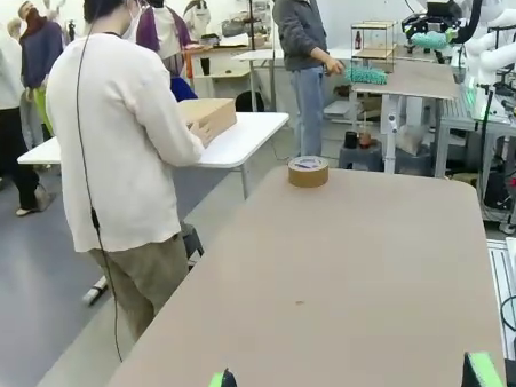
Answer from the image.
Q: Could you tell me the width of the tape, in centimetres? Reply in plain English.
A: A gripper closing on the tape needs an opening of about 11.1 cm.
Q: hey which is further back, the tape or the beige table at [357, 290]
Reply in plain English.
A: Depth comparison of the tape and the beige table: the farther is the tape.
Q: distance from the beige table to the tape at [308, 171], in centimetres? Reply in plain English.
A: In the real scene, the beige table and the tape are separated by 44.3 cm, point to point.
